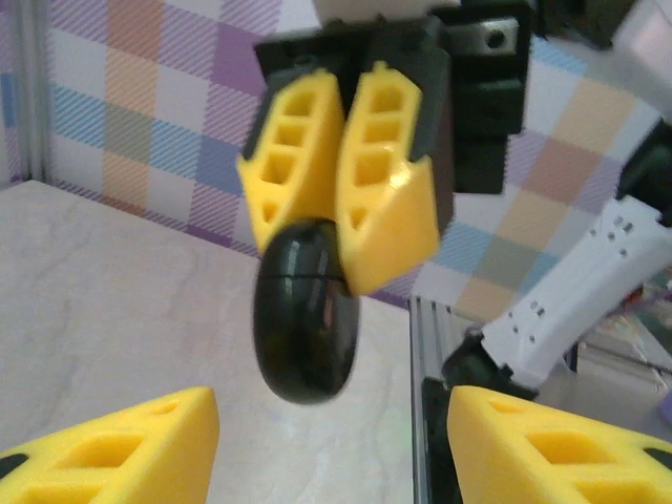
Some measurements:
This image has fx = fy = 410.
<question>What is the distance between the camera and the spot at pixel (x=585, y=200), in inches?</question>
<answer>~25.9 inches.</answer>
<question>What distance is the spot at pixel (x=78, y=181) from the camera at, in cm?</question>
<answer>~77.5 centimeters.</answer>
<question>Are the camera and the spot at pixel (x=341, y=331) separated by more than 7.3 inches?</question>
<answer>No.</answer>
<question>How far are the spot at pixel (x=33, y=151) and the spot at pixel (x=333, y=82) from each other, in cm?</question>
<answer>~80.9 centimeters.</answer>
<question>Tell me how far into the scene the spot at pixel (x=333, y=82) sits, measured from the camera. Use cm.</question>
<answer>~13.0 centimeters.</answer>
